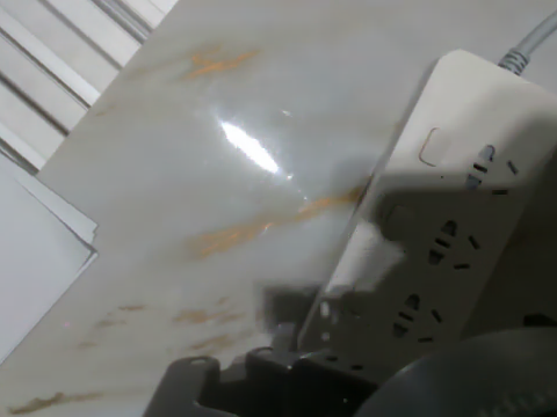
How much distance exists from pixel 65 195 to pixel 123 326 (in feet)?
0.256

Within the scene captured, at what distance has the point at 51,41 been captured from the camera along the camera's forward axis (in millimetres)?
290

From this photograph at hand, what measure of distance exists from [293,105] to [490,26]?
0.114m

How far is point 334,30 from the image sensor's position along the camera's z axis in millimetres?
281

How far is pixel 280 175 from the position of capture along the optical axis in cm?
28.8

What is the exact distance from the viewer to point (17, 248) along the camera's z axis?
0.296m

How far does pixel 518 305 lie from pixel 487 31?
5.99 inches

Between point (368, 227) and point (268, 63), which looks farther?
point (268, 63)

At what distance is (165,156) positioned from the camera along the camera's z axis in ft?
0.954

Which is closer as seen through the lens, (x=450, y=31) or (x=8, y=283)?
(x=450, y=31)

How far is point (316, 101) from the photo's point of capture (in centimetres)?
28.4

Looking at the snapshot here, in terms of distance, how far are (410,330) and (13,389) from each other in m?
0.220

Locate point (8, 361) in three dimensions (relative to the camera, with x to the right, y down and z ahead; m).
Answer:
(-0.148, 0.085, 0.302)

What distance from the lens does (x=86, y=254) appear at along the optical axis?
0.966ft

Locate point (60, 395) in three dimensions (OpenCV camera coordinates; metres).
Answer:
(-0.120, 0.104, 0.302)

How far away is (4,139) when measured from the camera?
0.294 m

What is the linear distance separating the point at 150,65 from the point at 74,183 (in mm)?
76

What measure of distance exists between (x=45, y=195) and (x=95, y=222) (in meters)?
0.030

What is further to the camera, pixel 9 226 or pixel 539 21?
pixel 9 226

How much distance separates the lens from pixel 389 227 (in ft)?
0.851

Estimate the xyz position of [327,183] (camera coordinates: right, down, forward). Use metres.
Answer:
(0.027, -0.014, 0.287)
